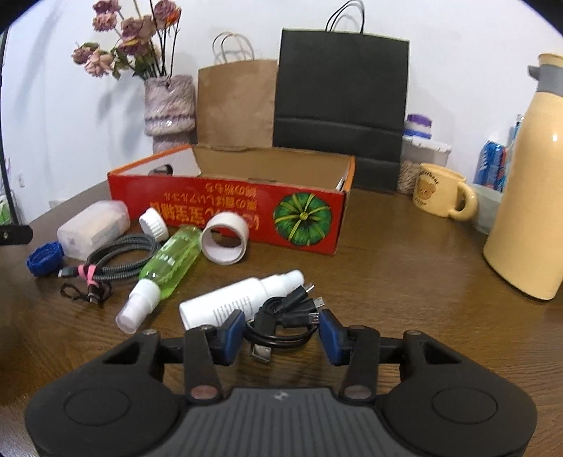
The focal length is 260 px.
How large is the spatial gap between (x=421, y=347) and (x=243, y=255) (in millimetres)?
210

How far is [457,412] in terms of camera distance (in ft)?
0.134

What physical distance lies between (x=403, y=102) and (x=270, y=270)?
407mm

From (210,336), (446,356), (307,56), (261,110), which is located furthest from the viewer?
(261,110)

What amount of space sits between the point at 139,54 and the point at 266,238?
20.40 inches

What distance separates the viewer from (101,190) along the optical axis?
0.470 m

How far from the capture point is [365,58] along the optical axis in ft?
1.210

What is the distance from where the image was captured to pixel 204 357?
74mm

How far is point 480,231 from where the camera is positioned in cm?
36.3

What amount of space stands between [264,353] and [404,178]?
474mm

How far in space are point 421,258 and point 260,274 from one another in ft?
0.615

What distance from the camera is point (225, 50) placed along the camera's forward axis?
493mm

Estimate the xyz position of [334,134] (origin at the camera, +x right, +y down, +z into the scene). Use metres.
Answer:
(0.099, -0.230, 0.459)

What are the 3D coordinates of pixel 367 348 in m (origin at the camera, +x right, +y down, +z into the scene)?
(0.028, 0.031, 0.079)

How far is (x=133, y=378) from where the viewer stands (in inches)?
2.15

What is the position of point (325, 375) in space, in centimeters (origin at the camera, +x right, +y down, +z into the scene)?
(2.7, 7.7, 15.0)

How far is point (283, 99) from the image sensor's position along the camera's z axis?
445 mm

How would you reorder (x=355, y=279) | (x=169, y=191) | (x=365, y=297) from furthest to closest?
(x=169, y=191)
(x=355, y=279)
(x=365, y=297)

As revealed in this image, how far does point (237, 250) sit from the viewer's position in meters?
0.252

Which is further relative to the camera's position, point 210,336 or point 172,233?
point 172,233

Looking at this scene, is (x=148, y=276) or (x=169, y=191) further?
(x=169, y=191)

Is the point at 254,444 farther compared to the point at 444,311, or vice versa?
the point at 444,311

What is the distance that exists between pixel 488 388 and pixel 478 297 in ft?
0.755
